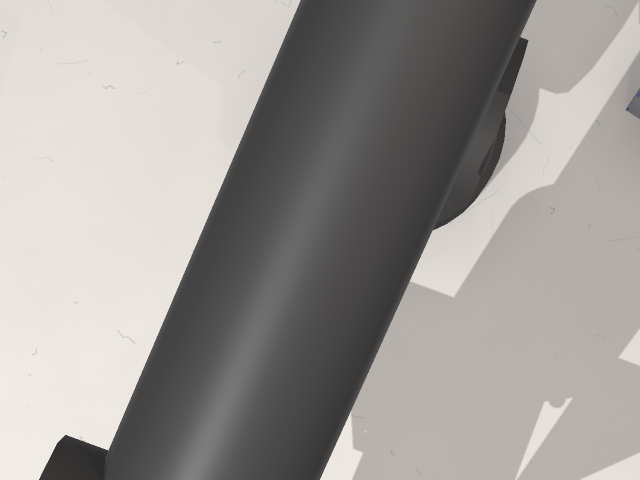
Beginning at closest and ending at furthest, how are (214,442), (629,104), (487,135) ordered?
(214,442)
(487,135)
(629,104)

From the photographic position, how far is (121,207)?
1244 mm

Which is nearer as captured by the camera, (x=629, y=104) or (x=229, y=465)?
(x=229, y=465)

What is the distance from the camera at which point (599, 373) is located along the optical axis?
1.242m

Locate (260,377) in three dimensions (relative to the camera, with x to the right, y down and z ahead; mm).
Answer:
(-17, 40, 741)

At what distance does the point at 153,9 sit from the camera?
49.53 inches

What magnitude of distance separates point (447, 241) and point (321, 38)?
530 millimetres

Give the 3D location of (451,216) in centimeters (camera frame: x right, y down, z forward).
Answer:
(6.2, -1.1, 122.0)

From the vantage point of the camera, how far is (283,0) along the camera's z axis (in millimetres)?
1261

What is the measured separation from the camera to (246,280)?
2.421 ft

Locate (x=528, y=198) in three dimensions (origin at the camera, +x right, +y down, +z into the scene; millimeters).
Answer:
(101, -20, 1252)

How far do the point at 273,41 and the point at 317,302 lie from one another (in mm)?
536

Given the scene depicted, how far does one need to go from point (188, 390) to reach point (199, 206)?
0.501 metres

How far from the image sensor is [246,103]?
4.112 ft

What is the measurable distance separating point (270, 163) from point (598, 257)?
538 millimetres

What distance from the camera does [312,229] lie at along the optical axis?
730 millimetres

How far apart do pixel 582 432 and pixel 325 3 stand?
1.805 feet

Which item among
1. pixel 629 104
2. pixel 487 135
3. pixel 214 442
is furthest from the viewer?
pixel 629 104

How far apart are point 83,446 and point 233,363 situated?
75mm

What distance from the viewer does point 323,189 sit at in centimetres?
72.7

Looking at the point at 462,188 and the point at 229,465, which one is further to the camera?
the point at 462,188

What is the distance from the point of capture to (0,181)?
1244 millimetres

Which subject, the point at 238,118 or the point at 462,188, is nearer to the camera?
the point at 462,188
